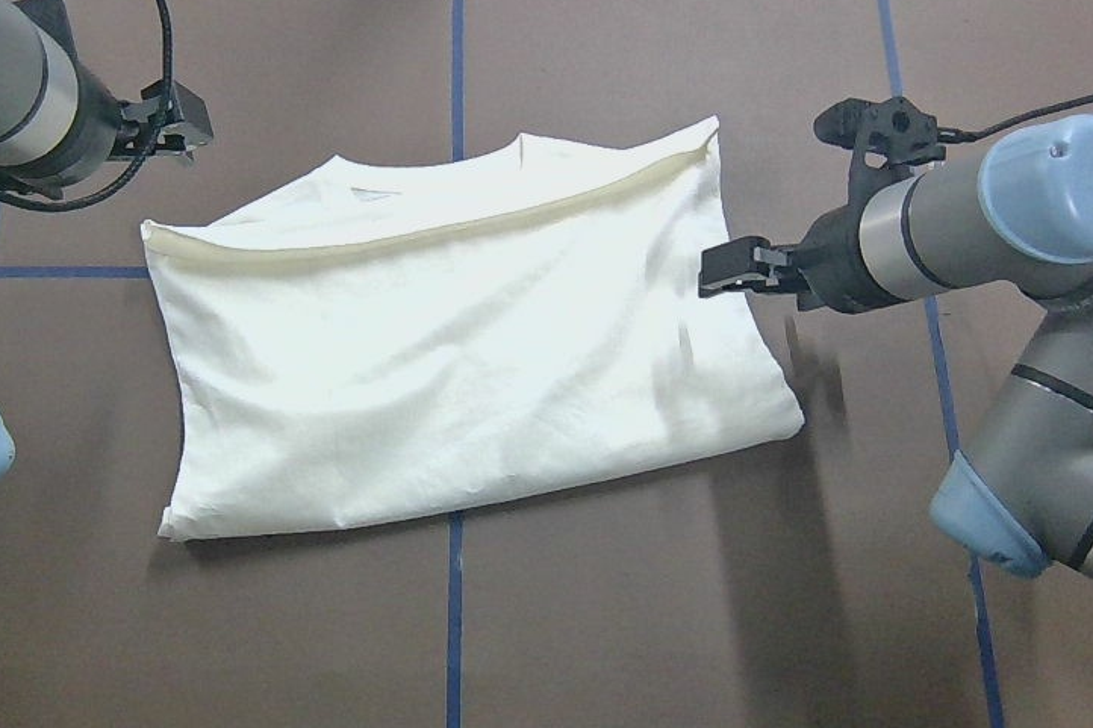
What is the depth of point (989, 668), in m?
0.787
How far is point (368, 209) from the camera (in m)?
0.897
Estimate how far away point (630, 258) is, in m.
0.880
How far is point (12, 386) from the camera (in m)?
0.855
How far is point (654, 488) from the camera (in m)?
0.834
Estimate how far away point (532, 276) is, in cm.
88.9
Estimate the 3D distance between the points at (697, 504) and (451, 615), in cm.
20.9
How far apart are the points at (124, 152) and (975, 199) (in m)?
0.494
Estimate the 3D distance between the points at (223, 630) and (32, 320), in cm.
31.0
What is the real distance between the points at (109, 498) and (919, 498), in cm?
63.3
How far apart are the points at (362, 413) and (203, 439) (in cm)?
12.5
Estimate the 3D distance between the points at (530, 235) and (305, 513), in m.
0.301
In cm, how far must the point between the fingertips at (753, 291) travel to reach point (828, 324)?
8.7
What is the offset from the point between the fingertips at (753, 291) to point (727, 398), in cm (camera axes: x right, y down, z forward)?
-2.5, 8.6, -1.8
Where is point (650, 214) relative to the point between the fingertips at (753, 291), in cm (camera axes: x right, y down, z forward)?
-7.6, -7.0, 4.3
